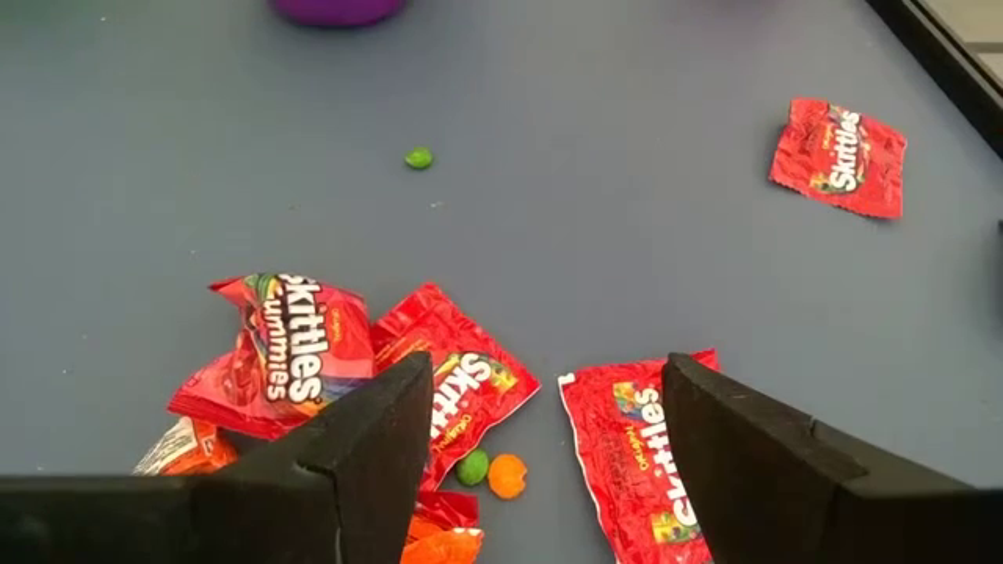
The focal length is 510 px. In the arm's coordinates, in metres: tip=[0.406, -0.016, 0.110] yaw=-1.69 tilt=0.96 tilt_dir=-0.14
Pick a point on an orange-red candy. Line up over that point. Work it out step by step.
Orange-red candy: at (506, 472)
Spot straight below the gripper: (525, 490)
Error right in the image ≈ -0.007 m
Error up in the image ≈ 0.006 m
Image right, in the arm's axes = (cos(yaw), sin(yaw)) = (cos(-1.69), sin(-1.69)) = (-0.119, -0.993)
Image up, in the arm's axes = (-sin(yaw), cos(yaw)) = (0.993, -0.119)
Move = error right × image right + error up × image up = -0.007 × (-0.119, -0.993) + 0.006 × (0.993, -0.119) = (0.007, 0.006) m
New position = tip + move = (0.406, -0.016) + (0.007, 0.006) = (0.413, -0.010) m
Length of the move = √(0.007² + 0.006²) = 0.009 m
Lined up before the move (within 0.02 m)? 0.009 < 0.02, so yes
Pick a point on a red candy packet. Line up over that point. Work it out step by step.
Red candy packet: at (840, 151)
Spot straight below the gripper: (525, 490)
Error right in the image ≈ 0.195 m
Error up in the image ≈ 0.192 m
Image right, in the arm's axes = (cos(yaw), sin(yaw)) = (cos(-1.69), sin(-1.69)) = (-0.119, -0.993)
Image up, in the arm's axes = (-sin(yaw), cos(yaw)) = (0.993, -0.119)
Move = error right × image right + error up × image up = 0.195 × (-0.119, -0.993) + 0.192 × (0.993, -0.119) = (0.167, -0.216) m
New position = tip + move = (0.406, -0.016) + (0.167, -0.216) = (0.573, -0.232) m
Length of the move = √(0.167² + (-0.216)²) = 0.273 m
Lined up before the move (within 0.02 m)? 0.273 ≥ 0.02, so no
